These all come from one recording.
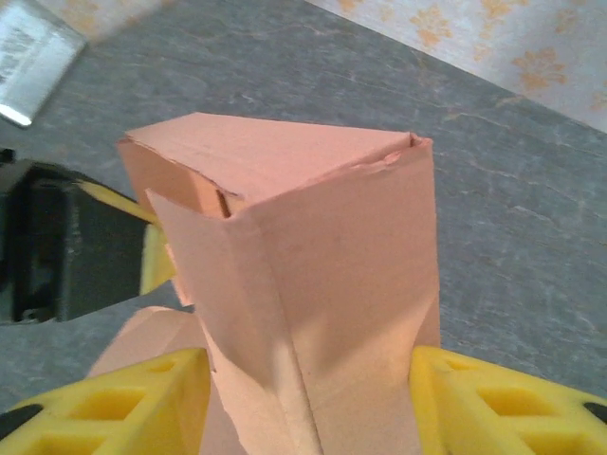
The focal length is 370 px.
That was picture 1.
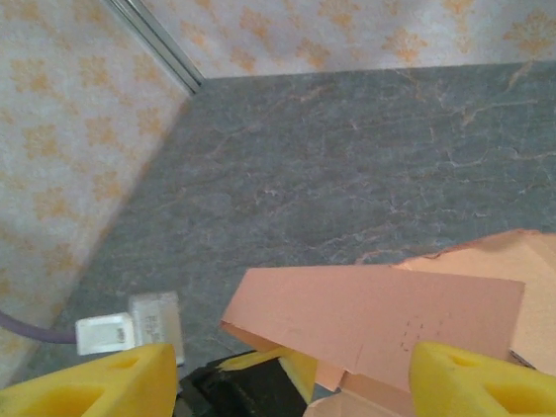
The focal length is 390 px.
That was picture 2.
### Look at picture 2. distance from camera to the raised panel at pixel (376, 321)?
Approximately 0.142 meters.

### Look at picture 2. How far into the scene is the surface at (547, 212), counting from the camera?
Approximately 0.338 meters.

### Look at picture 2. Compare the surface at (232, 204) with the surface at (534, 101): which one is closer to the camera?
The surface at (534, 101) sits closer.

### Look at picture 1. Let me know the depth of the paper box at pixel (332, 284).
I'd say 0.074 meters.

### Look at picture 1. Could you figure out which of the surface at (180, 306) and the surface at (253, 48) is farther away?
The surface at (253, 48) is further.

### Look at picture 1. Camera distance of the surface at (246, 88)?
0.496 meters.

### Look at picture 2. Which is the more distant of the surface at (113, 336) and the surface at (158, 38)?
The surface at (158, 38).

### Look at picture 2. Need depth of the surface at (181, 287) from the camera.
Estimated at 0.515 meters.

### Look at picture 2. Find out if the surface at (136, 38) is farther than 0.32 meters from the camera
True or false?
True

